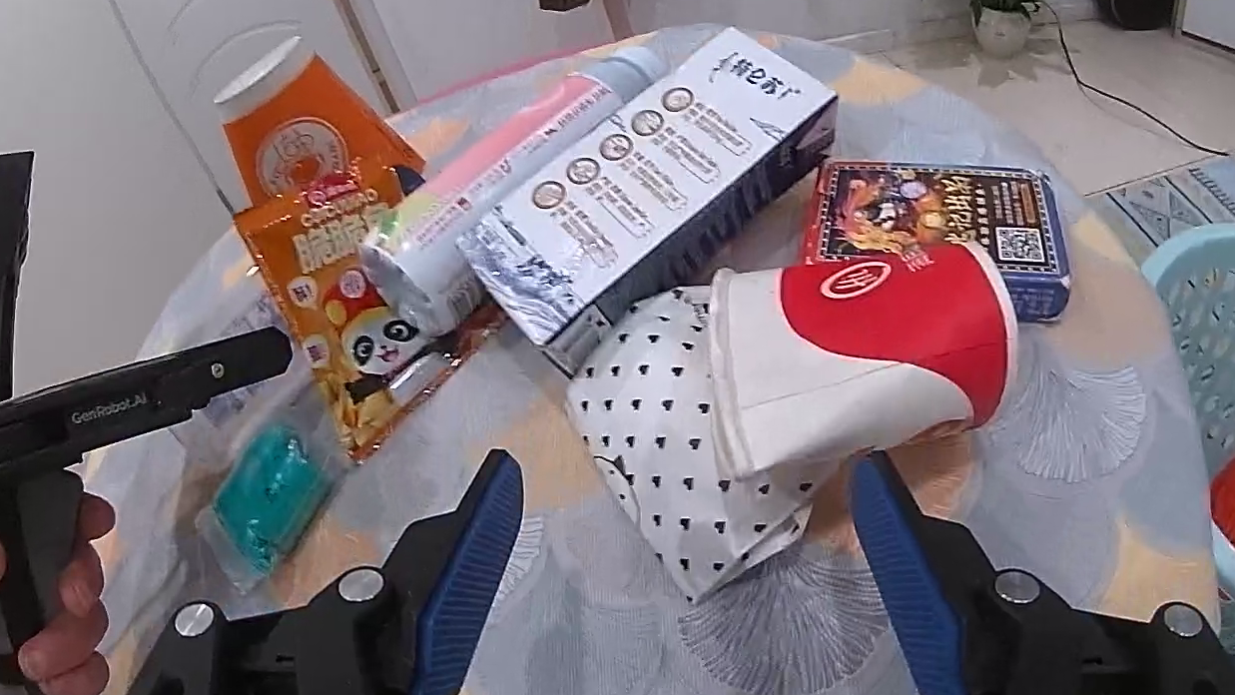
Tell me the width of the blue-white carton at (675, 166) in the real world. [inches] 2.4 inches
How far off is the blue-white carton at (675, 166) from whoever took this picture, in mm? 201 millimeters
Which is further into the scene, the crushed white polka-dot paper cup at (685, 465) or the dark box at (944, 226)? the dark box
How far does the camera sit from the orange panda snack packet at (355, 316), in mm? 226 millimeters
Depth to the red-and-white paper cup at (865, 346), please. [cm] 13.9 centimeters
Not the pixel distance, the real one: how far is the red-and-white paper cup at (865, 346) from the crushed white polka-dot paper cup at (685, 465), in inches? 2.4 inches
